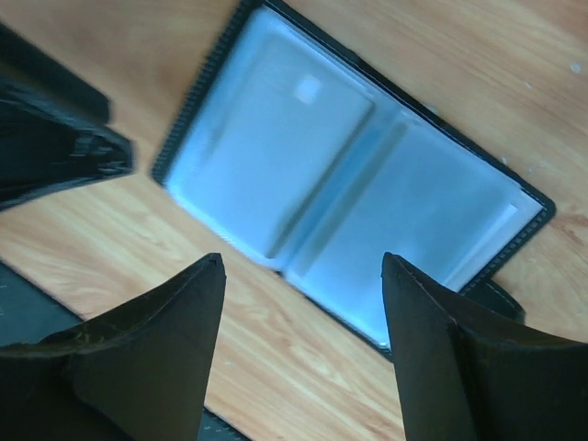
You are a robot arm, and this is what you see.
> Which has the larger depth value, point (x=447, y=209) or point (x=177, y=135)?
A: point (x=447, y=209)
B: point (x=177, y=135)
B
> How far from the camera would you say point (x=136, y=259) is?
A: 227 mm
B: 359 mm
A
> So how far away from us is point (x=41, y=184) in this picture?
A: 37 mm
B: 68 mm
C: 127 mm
C
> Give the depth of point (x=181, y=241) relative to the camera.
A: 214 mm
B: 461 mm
A
